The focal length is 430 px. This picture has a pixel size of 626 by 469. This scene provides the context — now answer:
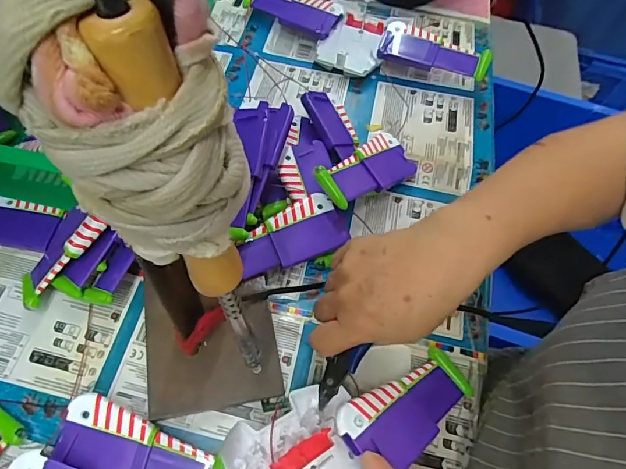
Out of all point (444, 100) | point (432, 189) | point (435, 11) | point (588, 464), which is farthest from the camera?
point (435, 11)

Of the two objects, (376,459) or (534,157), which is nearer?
(376,459)

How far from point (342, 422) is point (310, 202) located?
18.2 centimetres

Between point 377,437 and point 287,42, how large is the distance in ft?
1.430

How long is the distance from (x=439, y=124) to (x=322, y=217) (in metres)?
0.189

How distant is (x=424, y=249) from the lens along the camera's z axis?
0.273 m

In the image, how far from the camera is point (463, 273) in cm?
27.2

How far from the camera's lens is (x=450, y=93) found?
0.493 m

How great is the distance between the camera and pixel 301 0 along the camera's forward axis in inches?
20.08

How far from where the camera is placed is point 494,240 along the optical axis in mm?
275

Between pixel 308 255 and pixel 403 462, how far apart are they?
167 mm

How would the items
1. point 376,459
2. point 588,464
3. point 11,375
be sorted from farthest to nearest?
point 11,375, point 376,459, point 588,464

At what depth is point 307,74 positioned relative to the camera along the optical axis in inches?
19.35

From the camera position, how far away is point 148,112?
0.332ft

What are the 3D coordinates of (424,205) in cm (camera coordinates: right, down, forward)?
(10.9, -2.9, 42.9)

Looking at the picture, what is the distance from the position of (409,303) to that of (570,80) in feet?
3.401

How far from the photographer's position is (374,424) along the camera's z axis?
290 mm

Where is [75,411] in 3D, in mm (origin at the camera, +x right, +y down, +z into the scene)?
(-168, 126, 291)

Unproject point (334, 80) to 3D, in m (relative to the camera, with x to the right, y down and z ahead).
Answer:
(0.024, -0.176, 0.489)

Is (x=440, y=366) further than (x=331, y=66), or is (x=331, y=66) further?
(x=331, y=66)

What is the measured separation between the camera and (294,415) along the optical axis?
11.42 inches

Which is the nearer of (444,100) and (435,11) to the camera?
(444,100)
